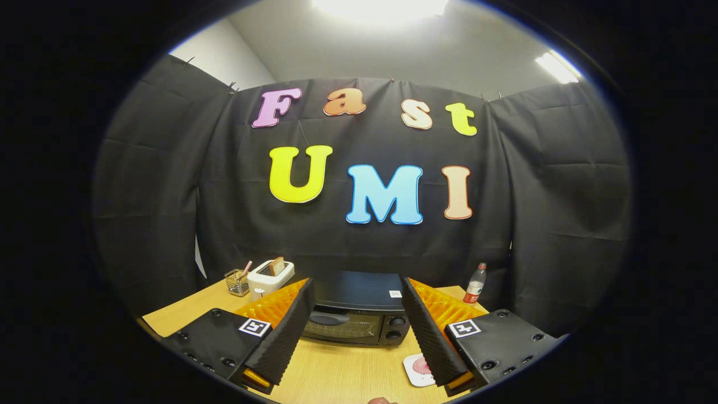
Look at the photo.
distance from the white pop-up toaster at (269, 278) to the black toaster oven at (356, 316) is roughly 313 mm
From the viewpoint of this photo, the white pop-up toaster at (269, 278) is 469 mm away.
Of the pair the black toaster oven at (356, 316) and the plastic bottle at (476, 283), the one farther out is the plastic bottle.
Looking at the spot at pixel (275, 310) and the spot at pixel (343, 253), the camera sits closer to the spot at pixel (275, 310).
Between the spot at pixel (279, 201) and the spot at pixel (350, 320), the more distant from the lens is the spot at pixel (279, 201).
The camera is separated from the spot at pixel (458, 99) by 815 mm.
